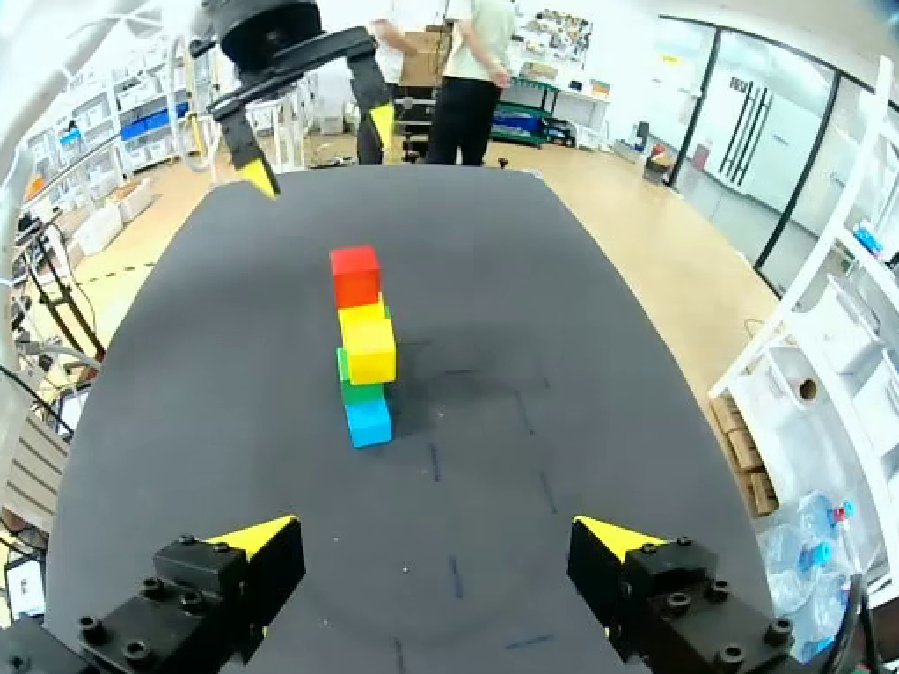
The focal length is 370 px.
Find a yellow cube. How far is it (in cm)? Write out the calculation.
Pixel: (370, 338)
Edges: (367, 320), (373, 383)
Size in pixels = √((373 − 367)² + (383 − 320)²) = 63 px
Real size ≈ 4.2 cm
Distance from the camera = focal length × real size ÷ size in pixels = 370 × 4.2 ÷ 63 = 24.7 cm
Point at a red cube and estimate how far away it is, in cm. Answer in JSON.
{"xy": [354, 264], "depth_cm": 22.9}
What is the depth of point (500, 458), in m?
0.29
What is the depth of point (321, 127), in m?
2.91
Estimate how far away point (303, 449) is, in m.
0.28
